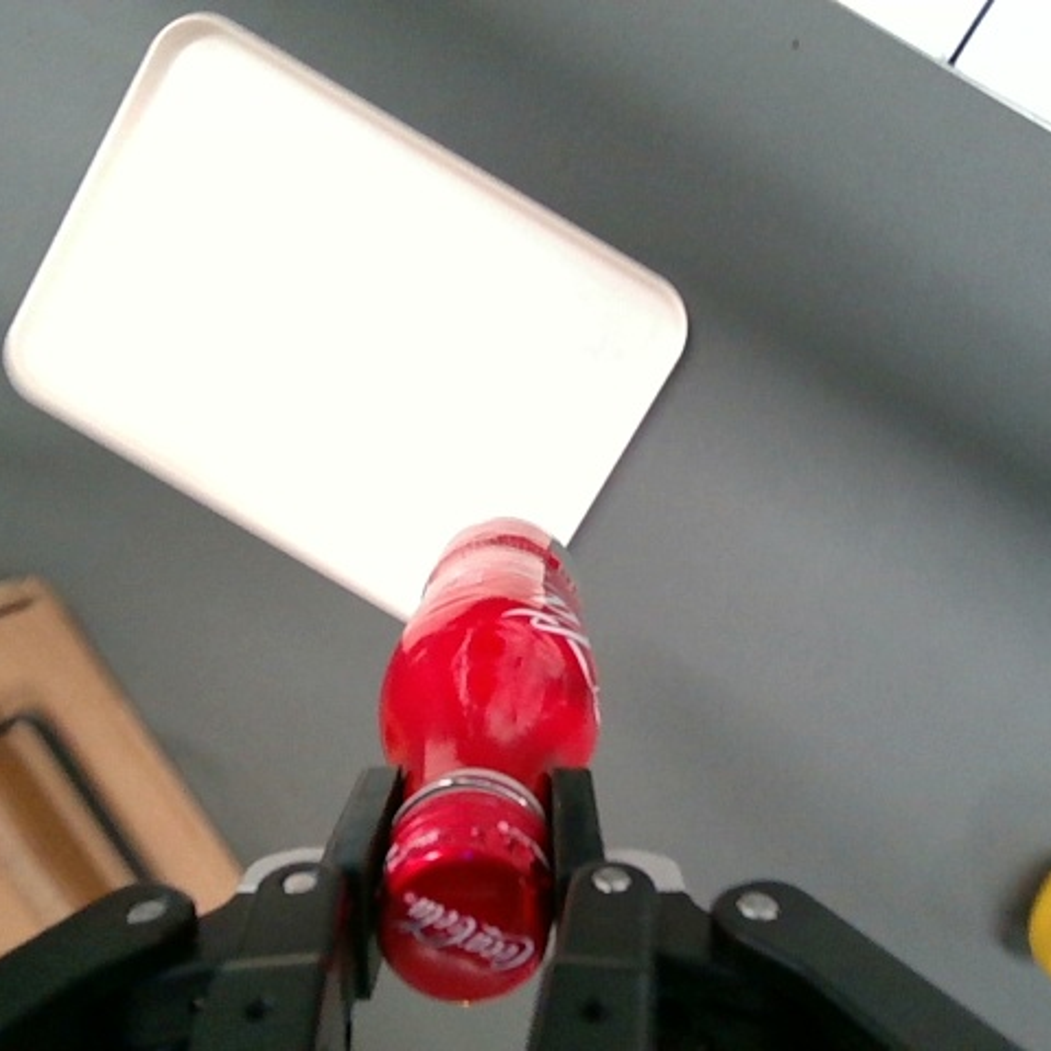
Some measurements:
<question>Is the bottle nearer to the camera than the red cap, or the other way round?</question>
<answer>red cap</answer>
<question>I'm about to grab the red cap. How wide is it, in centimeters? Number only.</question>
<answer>2.4</answer>
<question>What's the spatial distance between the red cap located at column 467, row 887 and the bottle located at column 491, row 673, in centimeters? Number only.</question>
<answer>5.2</answer>
